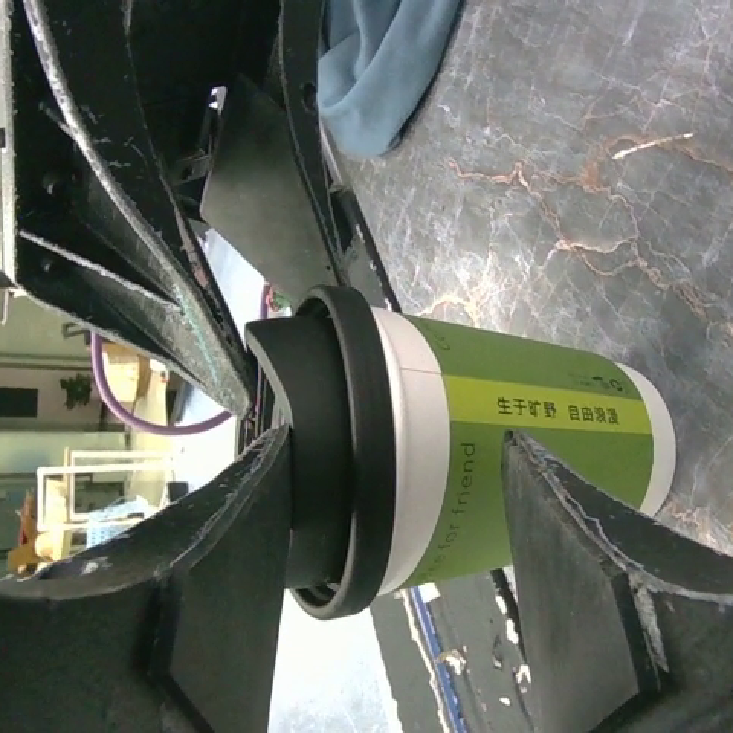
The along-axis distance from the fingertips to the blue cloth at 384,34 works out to 10.9 inches.
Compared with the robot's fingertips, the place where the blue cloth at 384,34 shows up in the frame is higher.
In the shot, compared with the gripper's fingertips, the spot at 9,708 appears lower.
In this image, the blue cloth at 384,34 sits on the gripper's left.
